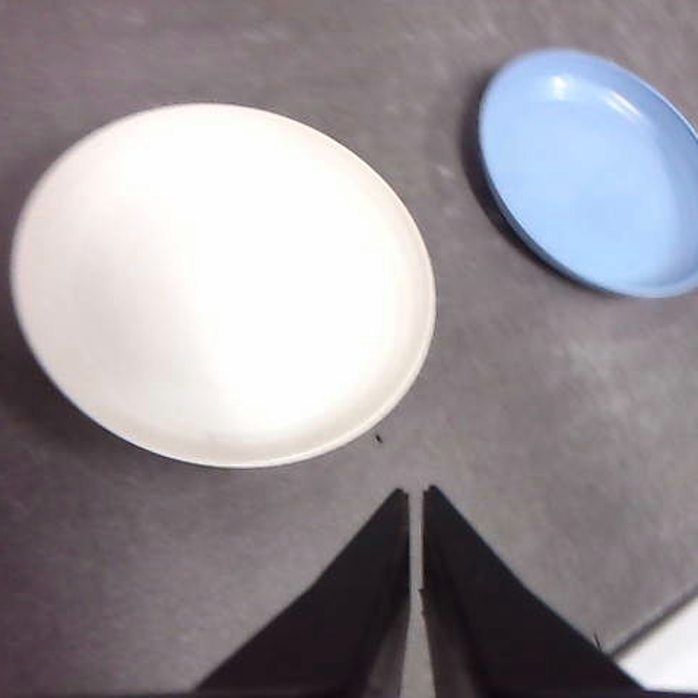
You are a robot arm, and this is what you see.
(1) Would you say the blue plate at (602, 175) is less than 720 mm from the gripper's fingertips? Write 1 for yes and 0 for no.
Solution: 1
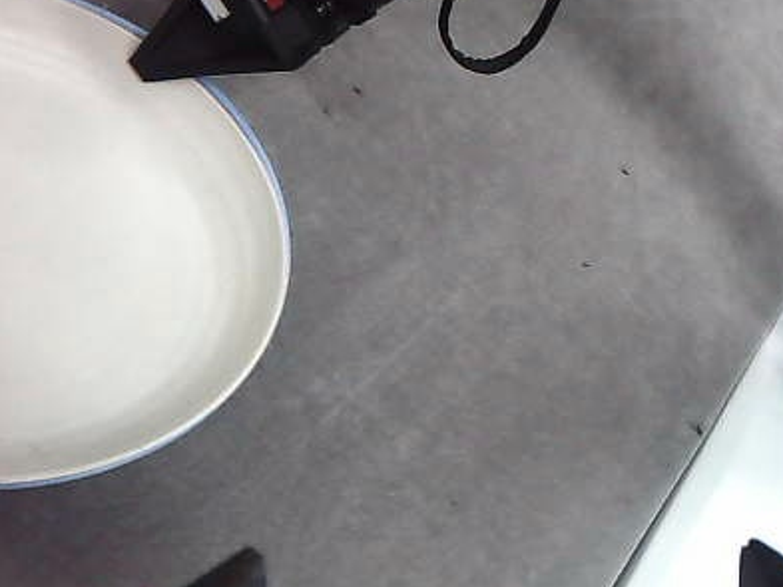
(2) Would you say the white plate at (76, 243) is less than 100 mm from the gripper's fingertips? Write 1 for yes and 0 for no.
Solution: 0
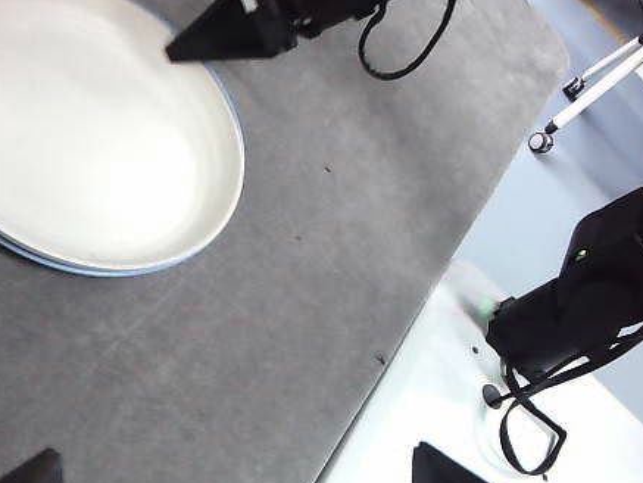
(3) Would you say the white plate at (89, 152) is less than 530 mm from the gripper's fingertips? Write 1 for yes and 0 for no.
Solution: 1
